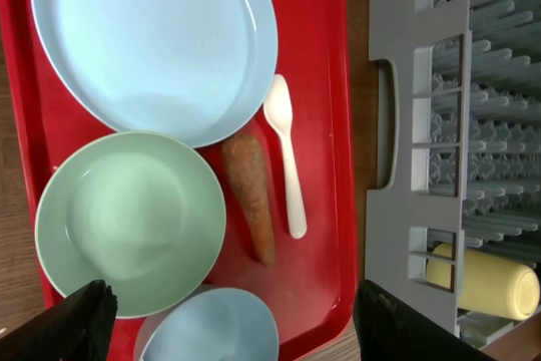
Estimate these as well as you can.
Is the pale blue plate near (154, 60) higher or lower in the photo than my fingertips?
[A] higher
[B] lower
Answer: A
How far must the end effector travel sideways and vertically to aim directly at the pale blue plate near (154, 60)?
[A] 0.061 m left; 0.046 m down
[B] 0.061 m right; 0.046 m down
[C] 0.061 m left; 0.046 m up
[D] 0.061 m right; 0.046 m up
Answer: C
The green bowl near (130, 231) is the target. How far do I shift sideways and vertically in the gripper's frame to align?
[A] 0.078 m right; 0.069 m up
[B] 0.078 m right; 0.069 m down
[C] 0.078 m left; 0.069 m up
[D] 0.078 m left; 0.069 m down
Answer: D
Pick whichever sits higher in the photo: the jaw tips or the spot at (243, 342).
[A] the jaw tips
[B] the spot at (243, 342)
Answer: A
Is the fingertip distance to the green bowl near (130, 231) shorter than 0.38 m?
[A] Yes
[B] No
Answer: A
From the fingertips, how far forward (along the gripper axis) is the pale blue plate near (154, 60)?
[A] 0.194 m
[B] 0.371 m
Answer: A
